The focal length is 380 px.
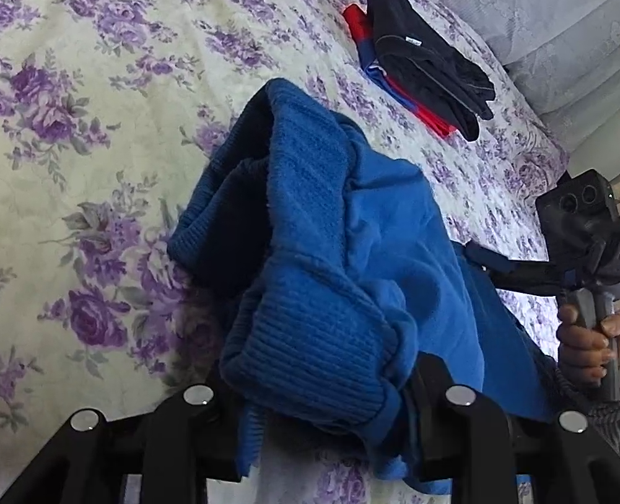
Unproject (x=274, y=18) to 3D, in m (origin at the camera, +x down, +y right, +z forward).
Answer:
(-0.209, -0.034, 0.297)

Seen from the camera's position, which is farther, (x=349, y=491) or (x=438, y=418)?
(x=349, y=491)

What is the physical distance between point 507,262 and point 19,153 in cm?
37.2

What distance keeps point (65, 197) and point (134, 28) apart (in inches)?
5.00

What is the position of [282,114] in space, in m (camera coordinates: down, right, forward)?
(-0.045, -0.009, 0.121)

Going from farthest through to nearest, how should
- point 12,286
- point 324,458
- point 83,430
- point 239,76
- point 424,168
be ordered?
1. point 424,168
2. point 239,76
3. point 324,458
4. point 12,286
5. point 83,430

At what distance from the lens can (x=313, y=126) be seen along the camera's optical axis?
0.417ft

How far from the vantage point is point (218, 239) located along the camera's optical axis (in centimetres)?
13.1

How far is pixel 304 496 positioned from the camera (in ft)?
0.41

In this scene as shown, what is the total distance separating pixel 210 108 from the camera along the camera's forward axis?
0.18m

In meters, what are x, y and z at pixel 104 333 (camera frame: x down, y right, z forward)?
(0.025, -0.062, 0.101)

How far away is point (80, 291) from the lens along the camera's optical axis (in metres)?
0.10

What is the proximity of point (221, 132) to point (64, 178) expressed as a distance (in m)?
0.09

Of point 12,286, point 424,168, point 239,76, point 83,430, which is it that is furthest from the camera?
point 424,168

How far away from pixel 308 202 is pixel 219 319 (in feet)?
0.17

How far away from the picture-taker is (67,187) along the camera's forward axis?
0.11 m

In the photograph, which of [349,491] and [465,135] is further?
[465,135]

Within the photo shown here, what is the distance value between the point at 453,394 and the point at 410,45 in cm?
47.2

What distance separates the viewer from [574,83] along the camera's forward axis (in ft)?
2.82

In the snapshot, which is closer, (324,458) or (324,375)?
(324,375)

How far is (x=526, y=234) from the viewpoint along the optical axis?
730 mm

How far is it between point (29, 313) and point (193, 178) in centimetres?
8.9

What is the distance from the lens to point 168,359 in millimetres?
111
